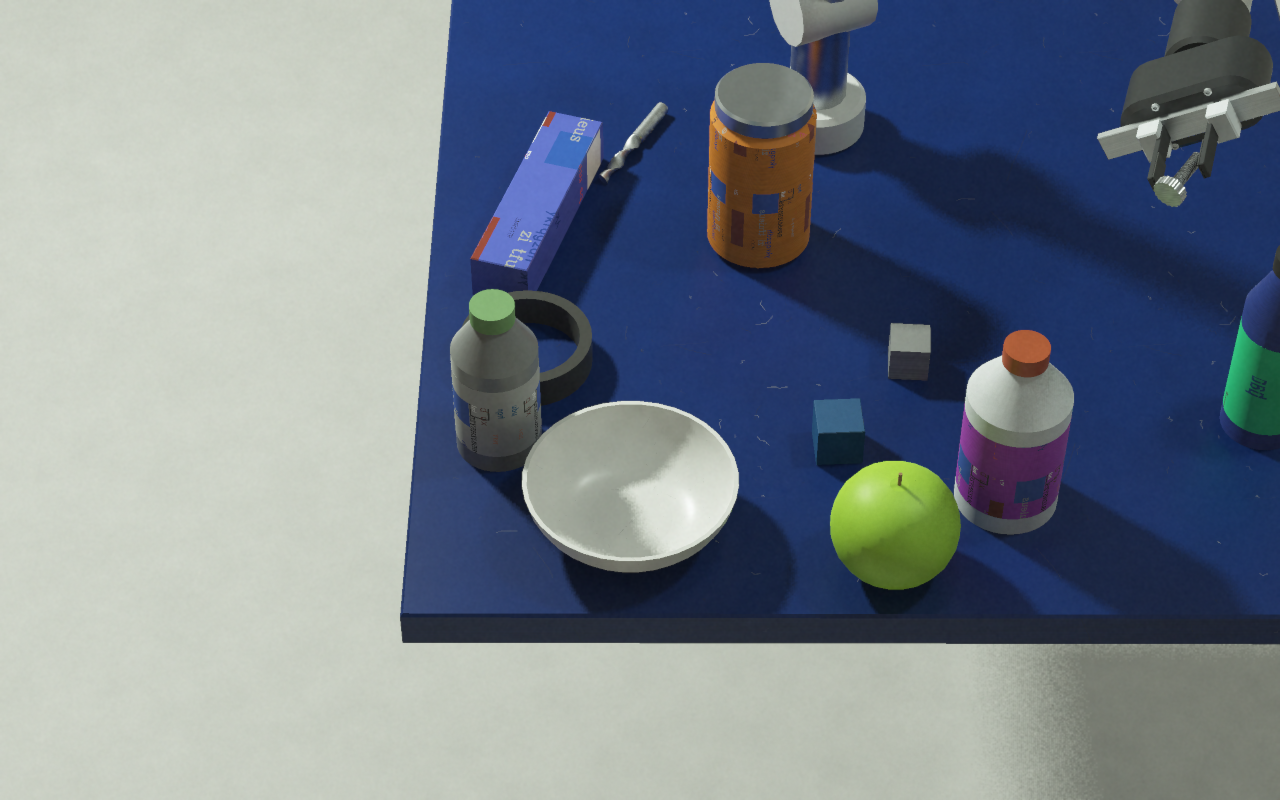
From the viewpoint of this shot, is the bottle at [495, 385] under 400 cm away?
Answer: Yes
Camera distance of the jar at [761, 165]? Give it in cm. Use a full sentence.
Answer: In this image, the depth of the jar at [761, 165] is roughly 188 cm.
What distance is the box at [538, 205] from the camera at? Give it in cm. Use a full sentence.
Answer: The picture puts the box at [538, 205] at a depth of 195 cm.
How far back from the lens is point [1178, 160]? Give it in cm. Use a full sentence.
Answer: Relative to the camera, point [1178, 160] sits at a depth of 204 cm.
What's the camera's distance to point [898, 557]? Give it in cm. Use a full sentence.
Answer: Point [898, 557] has a depth from the camera of 169 cm.
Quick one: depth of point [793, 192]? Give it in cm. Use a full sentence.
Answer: In this image, the depth of point [793, 192] is roughly 190 cm.
